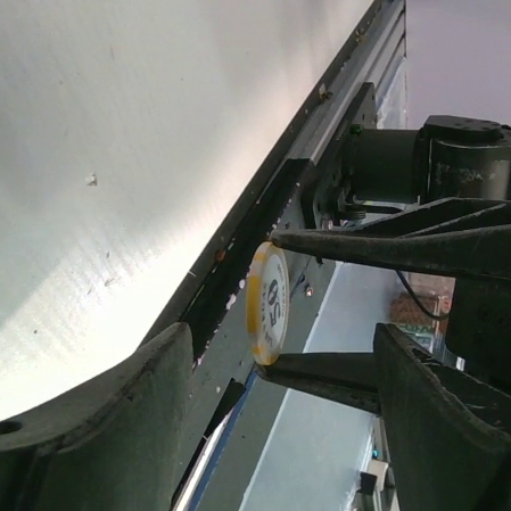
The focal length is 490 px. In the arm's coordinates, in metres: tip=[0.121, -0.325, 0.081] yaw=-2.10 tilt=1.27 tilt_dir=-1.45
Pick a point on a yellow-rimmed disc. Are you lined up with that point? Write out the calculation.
Yellow-rimmed disc: pixel (266, 283)
Spot straight below the gripper: (283, 332)
Offset right in the picture ~ 0.001 m
Offset up in the picture ~ 0.014 m
Picture right, in the arm's axes = (cos(yaw), sin(yaw)) = (cos(-2.10), sin(-2.10)) = (-0.505, -0.863)
Picture up, in the arm's axes = (-sin(yaw), cos(yaw)) = (0.863, -0.505)
Move = offset right * picture right + offset up * picture up = 0.001 * (-0.505, -0.863) + 0.014 * (0.863, -0.505) = (0.012, -0.008) m
Target = tip + move = (0.121, -0.325) + (0.012, -0.008) = (0.133, -0.333) m
Length of the move = sqrt(0.012**2 + (-0.008)**2) = 0.014 m
Lined up (within 0.02 m)? 0.014 < 0.02, so yes
